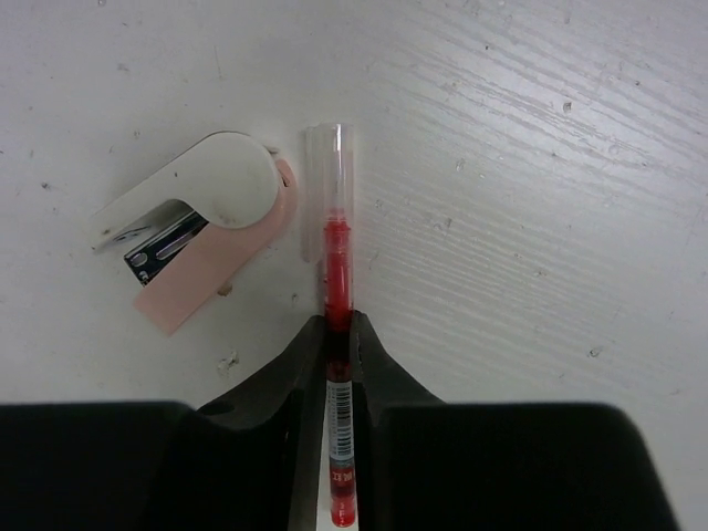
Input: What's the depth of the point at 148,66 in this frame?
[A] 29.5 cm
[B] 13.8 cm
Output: [B]
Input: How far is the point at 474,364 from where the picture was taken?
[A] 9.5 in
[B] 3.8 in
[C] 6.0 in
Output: [C]
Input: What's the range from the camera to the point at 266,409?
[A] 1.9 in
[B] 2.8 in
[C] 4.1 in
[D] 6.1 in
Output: [B]
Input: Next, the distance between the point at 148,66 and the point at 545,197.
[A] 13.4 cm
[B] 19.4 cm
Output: [A]
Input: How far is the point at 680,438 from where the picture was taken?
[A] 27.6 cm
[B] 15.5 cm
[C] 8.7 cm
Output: [B]
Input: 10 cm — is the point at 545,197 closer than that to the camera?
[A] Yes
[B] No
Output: [B]
